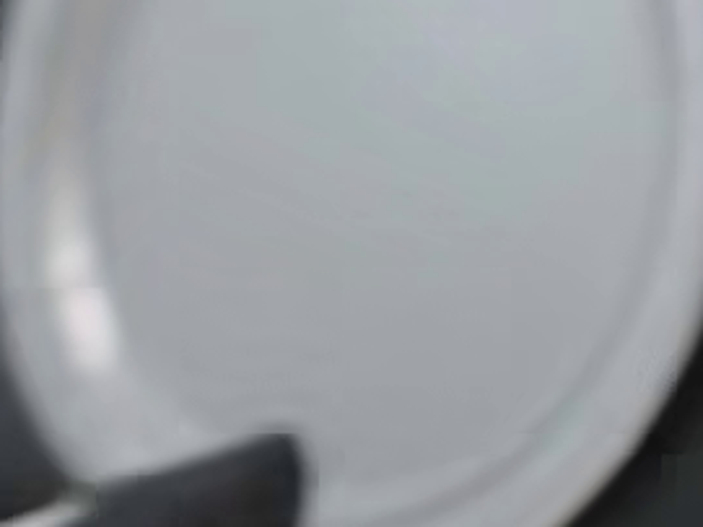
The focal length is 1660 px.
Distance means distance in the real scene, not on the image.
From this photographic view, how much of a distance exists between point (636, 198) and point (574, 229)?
0.02 meters

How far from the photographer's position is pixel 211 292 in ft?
1.68

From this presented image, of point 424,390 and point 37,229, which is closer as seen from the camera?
point 424,390

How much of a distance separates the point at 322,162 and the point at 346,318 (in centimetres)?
4.6

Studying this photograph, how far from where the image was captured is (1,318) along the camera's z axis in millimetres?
577

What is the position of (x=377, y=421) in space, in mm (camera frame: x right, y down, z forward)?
(7, 45, 470)

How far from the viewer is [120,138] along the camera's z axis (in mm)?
539

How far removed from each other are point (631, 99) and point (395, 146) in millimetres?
76

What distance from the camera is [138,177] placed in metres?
0.53

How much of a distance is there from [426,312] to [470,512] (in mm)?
58

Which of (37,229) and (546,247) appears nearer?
(546,247)

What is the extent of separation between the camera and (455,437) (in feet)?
1.49

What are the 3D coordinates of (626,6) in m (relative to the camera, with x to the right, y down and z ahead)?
(0.070, -0.066, 0.425)

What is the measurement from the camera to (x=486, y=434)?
447 mm

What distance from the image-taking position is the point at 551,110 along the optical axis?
1.436 feet

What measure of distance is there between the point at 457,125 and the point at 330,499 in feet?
0.37

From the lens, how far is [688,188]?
397mm

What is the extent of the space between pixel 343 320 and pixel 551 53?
0.325 feet

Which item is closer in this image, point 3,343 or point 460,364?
point 460,364

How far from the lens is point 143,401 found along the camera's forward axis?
1.728ft

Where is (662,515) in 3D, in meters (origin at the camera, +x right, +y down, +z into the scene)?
(0.079, 0.065, 0.417)
